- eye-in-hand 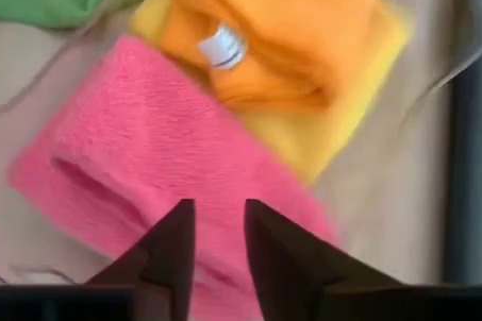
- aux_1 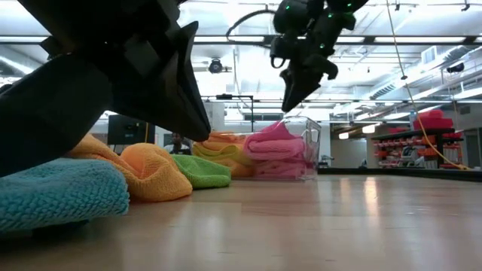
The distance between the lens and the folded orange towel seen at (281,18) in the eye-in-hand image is 0.18 metres.
